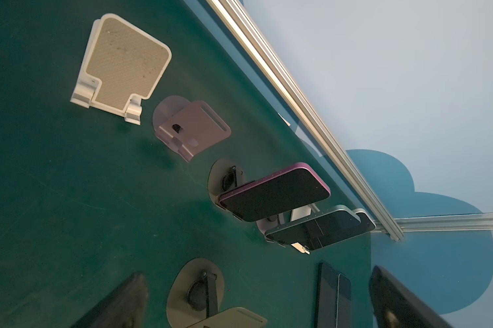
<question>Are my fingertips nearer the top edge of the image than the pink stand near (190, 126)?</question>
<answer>No.</answer>
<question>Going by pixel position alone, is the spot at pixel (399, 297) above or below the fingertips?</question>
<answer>Below.</answer>
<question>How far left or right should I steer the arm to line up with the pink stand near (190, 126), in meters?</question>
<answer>left 0.080</answer>
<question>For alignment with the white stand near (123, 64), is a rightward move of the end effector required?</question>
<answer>No.</answer>
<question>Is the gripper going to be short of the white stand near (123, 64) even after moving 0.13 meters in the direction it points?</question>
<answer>Yes.</answer>
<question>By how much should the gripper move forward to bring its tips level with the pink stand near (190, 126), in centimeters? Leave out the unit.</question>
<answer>19.9</answer>
